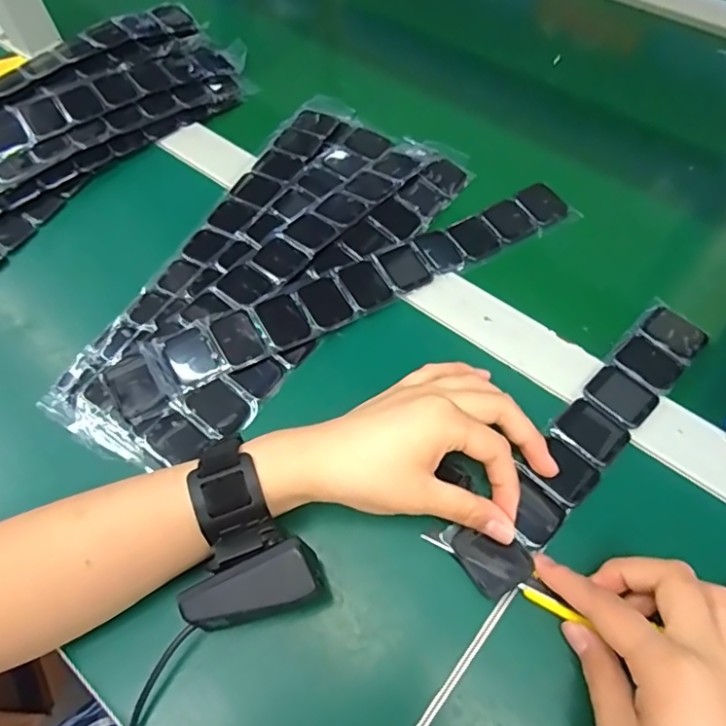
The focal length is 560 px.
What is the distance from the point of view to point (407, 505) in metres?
0.31

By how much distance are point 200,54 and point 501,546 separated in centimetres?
52.6

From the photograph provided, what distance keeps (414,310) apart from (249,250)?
132 mm

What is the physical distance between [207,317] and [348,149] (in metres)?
0.21

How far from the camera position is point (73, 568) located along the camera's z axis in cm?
27.6

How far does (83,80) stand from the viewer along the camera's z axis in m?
0.51

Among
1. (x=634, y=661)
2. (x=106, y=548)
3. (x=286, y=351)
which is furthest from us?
(x=286, y=351)

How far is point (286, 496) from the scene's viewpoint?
29.6 centimetres

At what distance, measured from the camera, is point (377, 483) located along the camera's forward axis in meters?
0.30

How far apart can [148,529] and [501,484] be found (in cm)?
19.0

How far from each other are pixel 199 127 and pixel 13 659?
43.5 centimetres

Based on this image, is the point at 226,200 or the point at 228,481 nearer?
the point at 228,481

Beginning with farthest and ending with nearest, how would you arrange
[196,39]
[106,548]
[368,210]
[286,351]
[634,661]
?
[196,39] → [368,210] → [286,351] → [106,548] → [634,661]

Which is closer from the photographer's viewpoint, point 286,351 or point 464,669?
point 464,669

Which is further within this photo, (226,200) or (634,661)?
(226,200)

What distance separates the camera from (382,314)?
40.2 cm

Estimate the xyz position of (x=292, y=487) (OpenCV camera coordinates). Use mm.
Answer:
(-37, 65, 294)

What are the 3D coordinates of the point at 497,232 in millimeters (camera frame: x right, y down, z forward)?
(106, -103, 443)

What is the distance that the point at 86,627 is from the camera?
0.30m

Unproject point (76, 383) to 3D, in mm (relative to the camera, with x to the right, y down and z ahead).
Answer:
(-192, 14, 375)

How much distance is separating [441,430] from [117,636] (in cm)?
21.0

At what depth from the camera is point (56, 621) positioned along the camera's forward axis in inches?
11.08

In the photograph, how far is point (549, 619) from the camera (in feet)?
0.98
